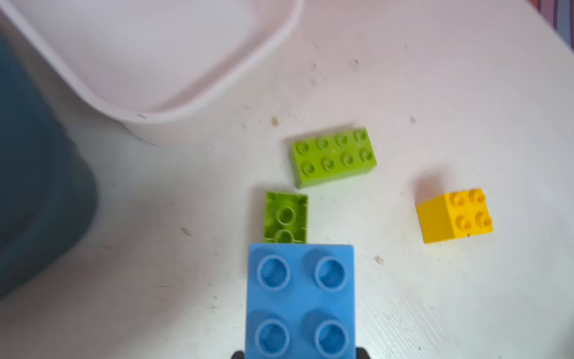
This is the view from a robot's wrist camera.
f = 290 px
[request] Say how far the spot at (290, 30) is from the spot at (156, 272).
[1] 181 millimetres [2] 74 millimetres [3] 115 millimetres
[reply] [1] 181 millimetres
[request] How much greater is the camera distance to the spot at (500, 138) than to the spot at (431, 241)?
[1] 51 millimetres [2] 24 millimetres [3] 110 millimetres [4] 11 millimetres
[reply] [1] 51 millimetres
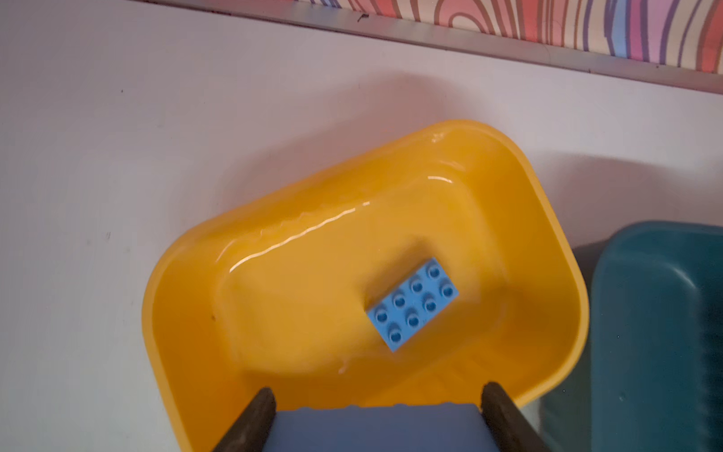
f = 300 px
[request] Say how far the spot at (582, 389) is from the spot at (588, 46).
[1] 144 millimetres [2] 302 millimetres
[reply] [2] 302 millimetres
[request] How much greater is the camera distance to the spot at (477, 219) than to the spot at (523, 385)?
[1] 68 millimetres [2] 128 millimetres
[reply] [1] 68 millimetres
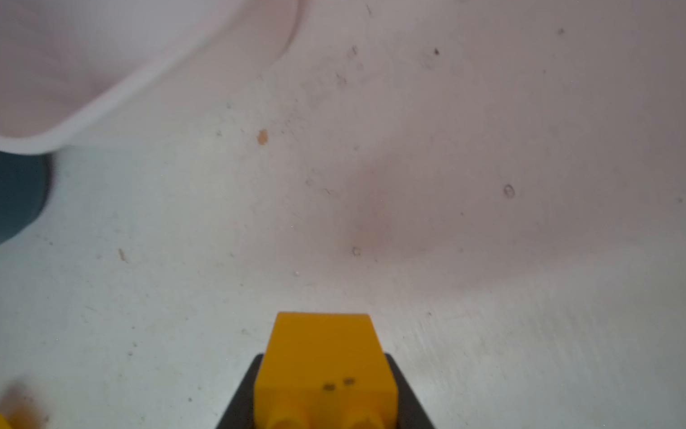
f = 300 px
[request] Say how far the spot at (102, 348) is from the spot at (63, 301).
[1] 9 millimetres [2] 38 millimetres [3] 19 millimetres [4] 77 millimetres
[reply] [2] 38 millimetres
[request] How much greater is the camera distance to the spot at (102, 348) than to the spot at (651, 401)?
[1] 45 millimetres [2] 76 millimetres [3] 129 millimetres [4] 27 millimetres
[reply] [4] 27 millimetres
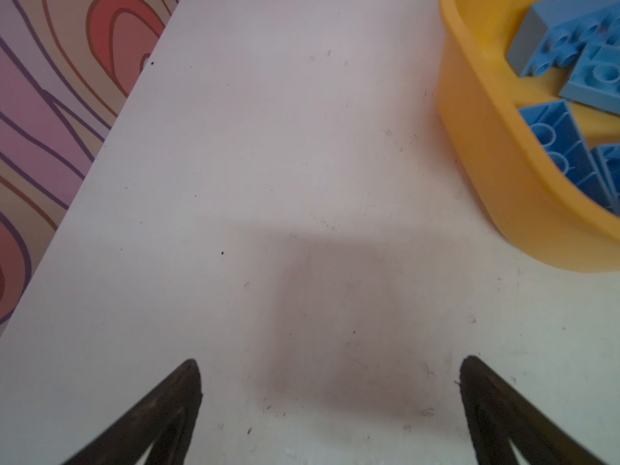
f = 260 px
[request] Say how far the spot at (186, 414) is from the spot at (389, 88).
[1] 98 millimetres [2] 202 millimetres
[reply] [2] 202 millimetres
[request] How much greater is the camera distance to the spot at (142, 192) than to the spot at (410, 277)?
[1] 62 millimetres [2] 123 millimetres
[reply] [1] 62 millimetres
